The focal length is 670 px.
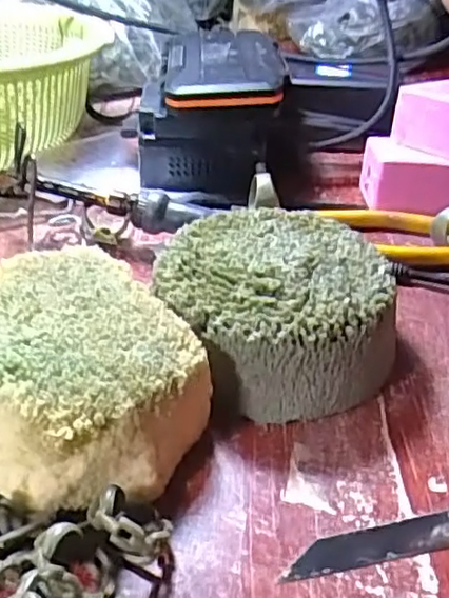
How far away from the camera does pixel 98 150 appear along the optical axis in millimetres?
444

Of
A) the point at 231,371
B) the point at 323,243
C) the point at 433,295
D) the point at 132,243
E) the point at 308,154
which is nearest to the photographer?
the point at 231,371

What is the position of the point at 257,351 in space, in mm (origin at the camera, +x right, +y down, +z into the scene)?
(13, 20, 252)

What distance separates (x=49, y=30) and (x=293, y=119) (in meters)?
0.207

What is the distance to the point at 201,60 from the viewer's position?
42.1cm

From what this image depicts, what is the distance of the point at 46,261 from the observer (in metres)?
0.284

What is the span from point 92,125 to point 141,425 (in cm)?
34.4

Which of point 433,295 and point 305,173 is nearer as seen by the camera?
point 433,295

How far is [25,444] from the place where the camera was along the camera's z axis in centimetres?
21.7

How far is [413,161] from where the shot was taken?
1.293 feet

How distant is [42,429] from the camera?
21.3 centimetres

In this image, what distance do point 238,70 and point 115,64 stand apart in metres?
0.178

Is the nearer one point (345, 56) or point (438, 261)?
point (438, 261)

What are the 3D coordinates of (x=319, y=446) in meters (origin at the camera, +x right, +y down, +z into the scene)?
(0.037, 0.058, 0.258)

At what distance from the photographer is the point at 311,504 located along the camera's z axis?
237 millimetres

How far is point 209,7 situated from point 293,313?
21.09 inches

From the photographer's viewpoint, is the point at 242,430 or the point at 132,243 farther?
the point at 132,243

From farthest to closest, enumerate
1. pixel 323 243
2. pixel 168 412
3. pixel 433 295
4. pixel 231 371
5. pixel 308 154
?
1. pixel 308 154
2. pixel 433 295
3. pixel 323 243
4. pixel 231 371
5. pixel 168 412

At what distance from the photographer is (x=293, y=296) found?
0.264 m

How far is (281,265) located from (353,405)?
0.065 meters

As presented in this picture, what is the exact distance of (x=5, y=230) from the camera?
1.260 feet

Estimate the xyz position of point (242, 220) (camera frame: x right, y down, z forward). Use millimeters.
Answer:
(8, -36, 308)

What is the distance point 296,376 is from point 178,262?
0.227 feet
